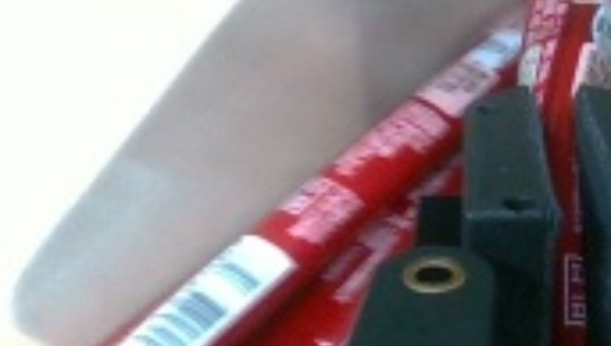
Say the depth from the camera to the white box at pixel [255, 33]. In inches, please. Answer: About 5.2 in.
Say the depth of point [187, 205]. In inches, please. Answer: About 5.5 in.
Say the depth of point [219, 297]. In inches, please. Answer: About 5.1 in.
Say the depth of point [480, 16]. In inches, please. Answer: About 7.1 in.
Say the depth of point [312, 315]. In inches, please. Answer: About 5.3 in.
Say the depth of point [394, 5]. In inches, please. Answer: About 6.1 in.
